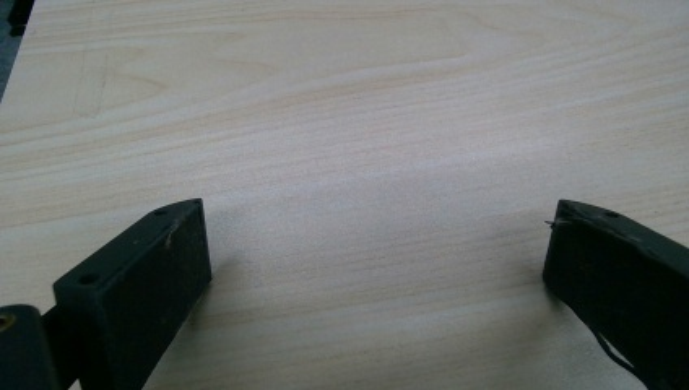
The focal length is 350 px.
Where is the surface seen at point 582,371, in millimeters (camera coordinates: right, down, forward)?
(64, 48, 94)

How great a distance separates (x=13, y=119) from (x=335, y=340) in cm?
14.5

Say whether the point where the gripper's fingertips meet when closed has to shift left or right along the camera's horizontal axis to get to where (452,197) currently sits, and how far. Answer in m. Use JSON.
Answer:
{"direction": "right", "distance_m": 0.026}

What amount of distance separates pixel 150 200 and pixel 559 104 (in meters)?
0.150

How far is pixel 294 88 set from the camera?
0.136 meters

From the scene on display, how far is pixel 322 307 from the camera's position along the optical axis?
0.103 m

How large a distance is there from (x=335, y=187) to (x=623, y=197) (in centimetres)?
9.4

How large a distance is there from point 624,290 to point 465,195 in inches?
2.11

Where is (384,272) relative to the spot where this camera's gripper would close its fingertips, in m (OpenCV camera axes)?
(0.002, 0.016, -0.007)

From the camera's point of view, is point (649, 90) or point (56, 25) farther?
point (56, 25)

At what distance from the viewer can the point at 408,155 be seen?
0.403ft

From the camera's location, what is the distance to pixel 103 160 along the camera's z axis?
12.5 cm

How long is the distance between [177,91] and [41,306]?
8.4cm

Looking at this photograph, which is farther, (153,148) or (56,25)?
(56,25)

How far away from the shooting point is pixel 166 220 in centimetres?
7.6

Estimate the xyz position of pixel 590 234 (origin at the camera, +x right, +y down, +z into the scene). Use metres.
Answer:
(0.052, 0.008, 0.075)

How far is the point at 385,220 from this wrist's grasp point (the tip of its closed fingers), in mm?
4

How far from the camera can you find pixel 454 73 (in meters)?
0.137

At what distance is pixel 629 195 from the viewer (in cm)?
11.5

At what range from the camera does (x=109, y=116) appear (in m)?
0.133

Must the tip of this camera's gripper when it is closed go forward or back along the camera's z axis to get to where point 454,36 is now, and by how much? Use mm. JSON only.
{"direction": "forward", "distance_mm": 31}

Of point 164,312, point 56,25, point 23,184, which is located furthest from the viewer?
point 56,25

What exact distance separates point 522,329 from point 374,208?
5.5 cm

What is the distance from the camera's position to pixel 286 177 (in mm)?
121

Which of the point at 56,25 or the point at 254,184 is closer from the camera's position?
the point at 254,184

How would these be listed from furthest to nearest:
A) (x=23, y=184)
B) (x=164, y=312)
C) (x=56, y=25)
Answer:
(x=56, y=25), (x=23, y=184), (x=164, y=312)

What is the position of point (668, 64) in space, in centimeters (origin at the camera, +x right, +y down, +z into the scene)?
(12.6, -5.1, 13.6)
